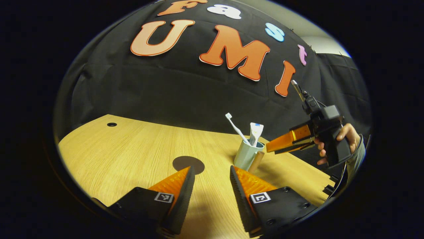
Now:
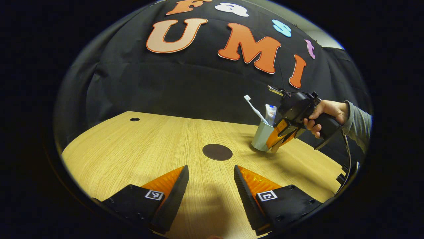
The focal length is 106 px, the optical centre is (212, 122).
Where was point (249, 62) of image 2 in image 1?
[232, 68]
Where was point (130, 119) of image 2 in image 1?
[107, 124]
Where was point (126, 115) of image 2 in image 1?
[104, 118]
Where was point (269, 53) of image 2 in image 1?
[256, 58]
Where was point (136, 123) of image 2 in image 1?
[112, 129]
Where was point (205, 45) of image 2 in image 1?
[187, 48]
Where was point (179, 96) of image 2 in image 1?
[156, 102]
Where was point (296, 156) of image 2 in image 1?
[280, 168]
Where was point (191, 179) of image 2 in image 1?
hidden
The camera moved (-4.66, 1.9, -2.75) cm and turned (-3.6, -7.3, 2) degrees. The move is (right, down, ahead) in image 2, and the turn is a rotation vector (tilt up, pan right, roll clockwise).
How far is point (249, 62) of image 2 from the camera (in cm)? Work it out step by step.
Same point in image 1: (232, 68)
Lens distortion: too large to triangulate
Depth ~ 46.1 cm
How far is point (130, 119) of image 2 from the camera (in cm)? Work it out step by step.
Same point in image 1: (107, 124)
Lens distortion: too large to triangulate
Depth ~ 39.1 cm
